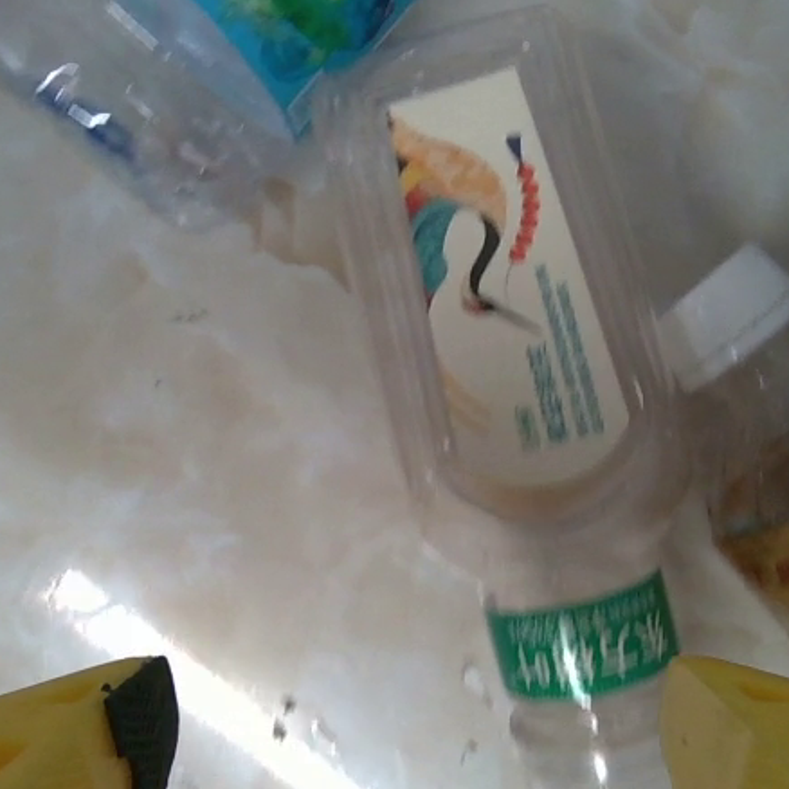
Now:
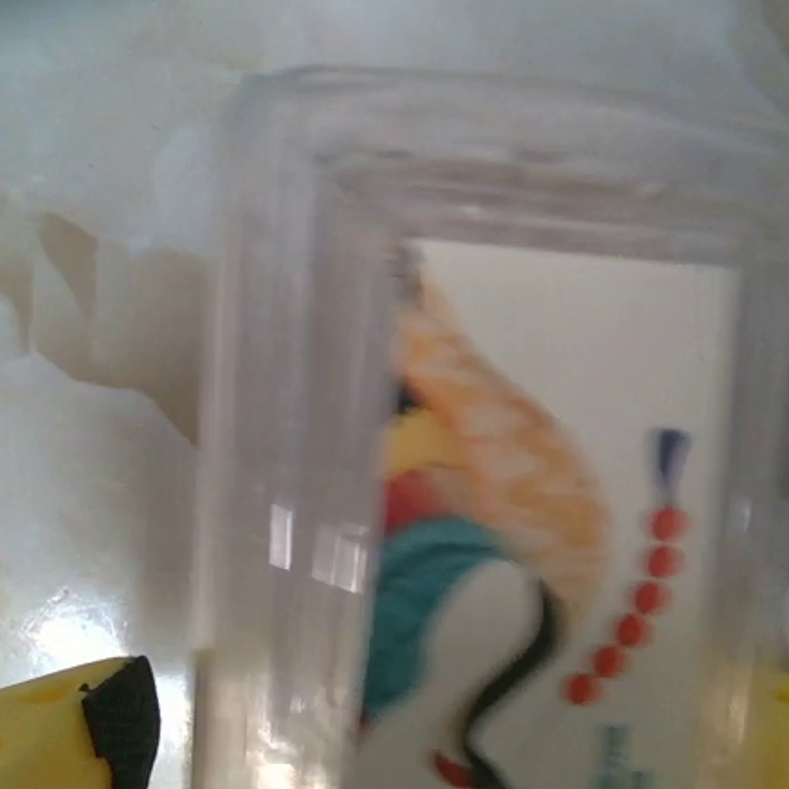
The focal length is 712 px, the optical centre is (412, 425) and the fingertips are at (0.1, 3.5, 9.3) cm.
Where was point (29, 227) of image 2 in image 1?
[261, 186]
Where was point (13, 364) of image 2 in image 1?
[252, 258]
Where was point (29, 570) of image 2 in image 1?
[260, 374]
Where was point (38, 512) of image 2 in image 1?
[264, 338]
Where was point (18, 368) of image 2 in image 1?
[255, 260]
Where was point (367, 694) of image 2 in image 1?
[425, 287]
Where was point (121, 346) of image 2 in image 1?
[307, 241]
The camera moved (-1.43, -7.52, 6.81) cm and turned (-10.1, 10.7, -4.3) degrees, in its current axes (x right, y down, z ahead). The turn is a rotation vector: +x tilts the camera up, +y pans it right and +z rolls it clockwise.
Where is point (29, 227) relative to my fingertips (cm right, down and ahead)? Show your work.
In image 1: (261, 186)
Lens distortion: small
Without the rotation = (261, 186) rotated by (10.1, -10.7, 4.3) degrees = (121, -3)
Parallax in y = -3 − 227 = -230 px
Pixels from centre = -3 − 425 = -428 px
Depth = (focal length × move down − pixels from centre × move ahead) / parallax = (712 × (-7.52) − (-428) × 6.81) / (-230) = (-5354.24 − (-2914.68)) / (-230) = -2439.56 / (-230) = 10.6 cm
Right of the camera = (x − centre x) × depth / focal length = (29 − 412) × 10.6 / 712 = -5.7 cm
Down from the camera = (y − centre y) × depth / focal length = (227 − 425) × 10.6 / 712 = -2.9 cm
From the fingertips = (right, down, depth) − fingertips = (-5.7, -2.9, 10.6) − (0.1, 3.5, 9.3) = (-5.8, -6.4, 1.3) cm
Would the fingertips close on that exact spot? no
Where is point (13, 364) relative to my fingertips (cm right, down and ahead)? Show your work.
In image 1: (252, 258)
Lens distortion: small
Without the rotation = (252, 258) rotated by (10.1, -10.7, 4.3) degrees = (109, 84)
Parallax in y = 84 − 364 = -280 px
Pixels from centre = 84 − 425 = -341 px
Depth = (focal length × move down − pixels from centre × move ahead) / parallax = (712 × (-7.52) − (-341) × 6.81) / (-280) = (-5354.24 − (-2322.21)) / (-280) = -3032.03 / (-280) = 10.8 cm
Right of the camera = (x − centre x) × depth / focal length = (13 − 412) × 10.8 / 712 = -6.1 cm
Down from the camera = (y − centre y) × depth / focal length = (364 − 425) × 10.8 / 712 = -0.9 cm
From the fingertips = (right, down, depth) − fingertips = (-6.1, -0.9, 10.8) − (0.1, 3.5, 9.3) = (-6.2, -4.4, 1.5) cm
Would the fingertips close on that exact spot? no
